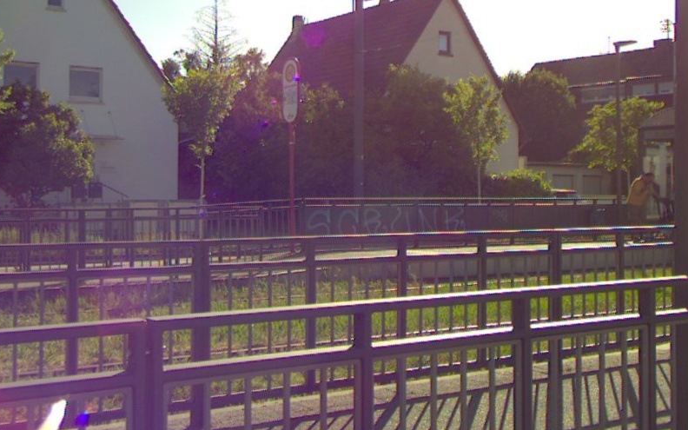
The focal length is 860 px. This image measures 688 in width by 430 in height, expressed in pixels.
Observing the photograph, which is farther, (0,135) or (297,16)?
(297,16)

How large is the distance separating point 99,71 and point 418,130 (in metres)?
13.1

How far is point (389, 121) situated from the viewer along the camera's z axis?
31.5 meters

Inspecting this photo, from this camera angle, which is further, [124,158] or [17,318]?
[124,158]

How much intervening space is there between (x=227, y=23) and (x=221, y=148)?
21.2ft

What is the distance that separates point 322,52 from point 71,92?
16434 millimetres

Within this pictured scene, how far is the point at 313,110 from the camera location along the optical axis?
99.7 feet

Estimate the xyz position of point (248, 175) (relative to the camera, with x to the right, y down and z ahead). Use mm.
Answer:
(-3737, -1485, 32572)

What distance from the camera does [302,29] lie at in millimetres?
45139

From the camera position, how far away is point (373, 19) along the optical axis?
4029cm

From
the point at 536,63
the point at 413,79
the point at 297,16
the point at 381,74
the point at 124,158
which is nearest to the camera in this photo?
the point at 124,158

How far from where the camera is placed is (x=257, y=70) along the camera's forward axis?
117 feet

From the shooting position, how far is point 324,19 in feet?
145

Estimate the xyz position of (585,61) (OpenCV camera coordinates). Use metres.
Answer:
(18.77, -11.80, 70.27)

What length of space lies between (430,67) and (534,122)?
89.6ft

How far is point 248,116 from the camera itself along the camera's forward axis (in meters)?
31.2

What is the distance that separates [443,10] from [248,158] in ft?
38.9

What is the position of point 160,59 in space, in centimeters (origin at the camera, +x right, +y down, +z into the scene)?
(-763, -620, 3456)

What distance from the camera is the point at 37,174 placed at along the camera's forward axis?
22740mm

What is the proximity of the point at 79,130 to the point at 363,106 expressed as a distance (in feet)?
39.5

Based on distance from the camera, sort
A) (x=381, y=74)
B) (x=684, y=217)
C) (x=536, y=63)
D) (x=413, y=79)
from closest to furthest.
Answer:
(x=684, y=217), (x=413, y=79), (x=381, y=74), (x=536, y=63)

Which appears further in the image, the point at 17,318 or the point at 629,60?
the point at 629,60

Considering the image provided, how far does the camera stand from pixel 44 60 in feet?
89.5
